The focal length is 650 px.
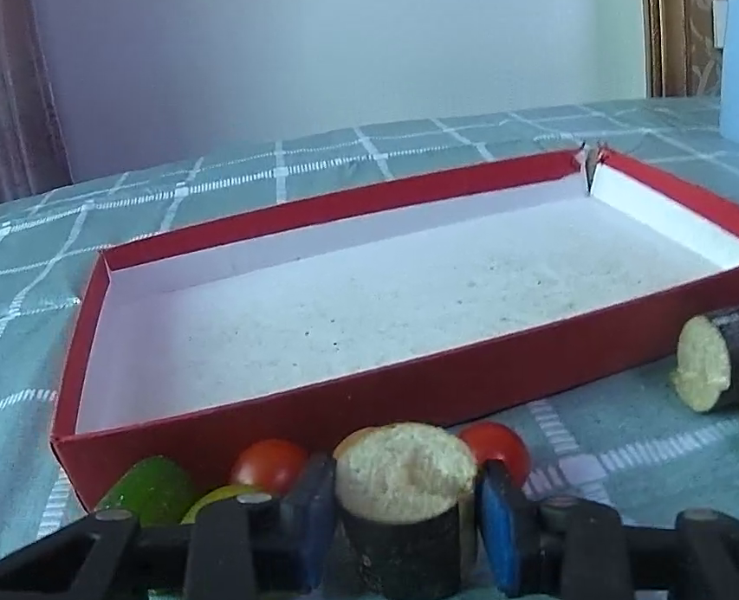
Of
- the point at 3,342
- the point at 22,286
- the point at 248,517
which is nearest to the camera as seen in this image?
the point at 248,517

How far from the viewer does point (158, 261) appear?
1.173ft

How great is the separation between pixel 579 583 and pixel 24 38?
1.486 m

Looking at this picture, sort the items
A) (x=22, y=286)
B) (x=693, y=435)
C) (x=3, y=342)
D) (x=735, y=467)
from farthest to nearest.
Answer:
(x=22, y=286)
(x=3, y=342)
(x=693, y=435)
(x=735, y=467)

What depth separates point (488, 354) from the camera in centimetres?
21.2

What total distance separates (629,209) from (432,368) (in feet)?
0.782

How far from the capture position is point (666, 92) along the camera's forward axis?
1.014 metres

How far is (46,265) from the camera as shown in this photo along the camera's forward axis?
0.445 m

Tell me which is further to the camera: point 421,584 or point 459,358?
point 459,358

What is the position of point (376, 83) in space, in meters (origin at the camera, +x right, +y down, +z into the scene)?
(0.010, -0.415, 1.192)

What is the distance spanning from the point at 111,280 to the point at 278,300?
0.335 ft

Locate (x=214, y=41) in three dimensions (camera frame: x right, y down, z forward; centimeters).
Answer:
(-31.3, -51.4, 118.8)

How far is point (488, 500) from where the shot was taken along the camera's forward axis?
0.401ft

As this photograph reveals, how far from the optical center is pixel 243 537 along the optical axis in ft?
0.291

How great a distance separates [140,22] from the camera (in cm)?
118.2

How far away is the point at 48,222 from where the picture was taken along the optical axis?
1.791 feet

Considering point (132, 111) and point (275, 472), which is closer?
point (275, 472)

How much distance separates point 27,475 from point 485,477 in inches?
7.42

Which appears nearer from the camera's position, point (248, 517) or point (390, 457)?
point (248, 517)

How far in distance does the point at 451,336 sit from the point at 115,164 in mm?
1242

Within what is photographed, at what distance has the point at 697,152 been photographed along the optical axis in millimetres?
516

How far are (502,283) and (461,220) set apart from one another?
8.8 cm

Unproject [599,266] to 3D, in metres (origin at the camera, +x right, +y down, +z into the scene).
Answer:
(0.120, -0.018, 0.325)
